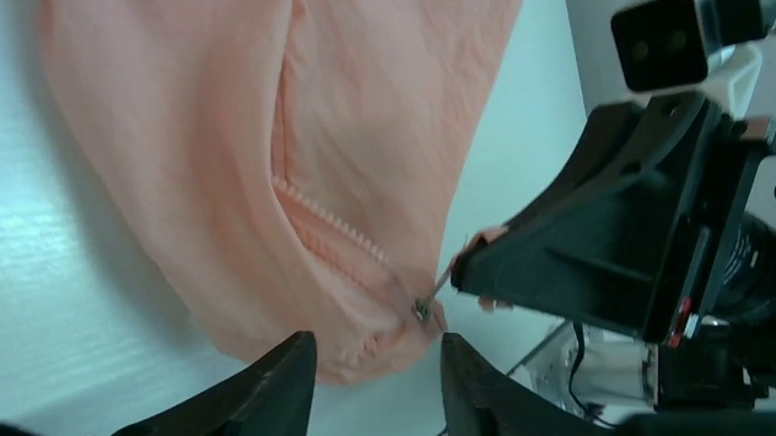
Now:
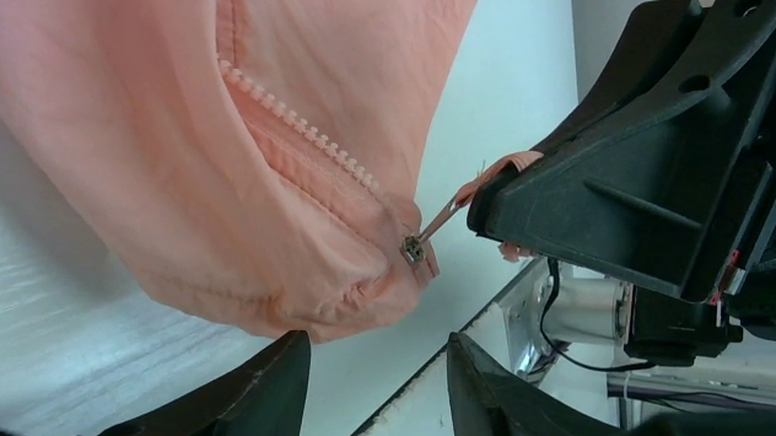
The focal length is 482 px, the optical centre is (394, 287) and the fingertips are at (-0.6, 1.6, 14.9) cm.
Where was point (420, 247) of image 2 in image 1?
[428, 307]
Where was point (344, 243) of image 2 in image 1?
[363, 304]
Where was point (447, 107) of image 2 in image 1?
[464, 191]
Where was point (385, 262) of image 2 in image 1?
[396, 318]
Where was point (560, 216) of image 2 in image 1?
[527, 276]
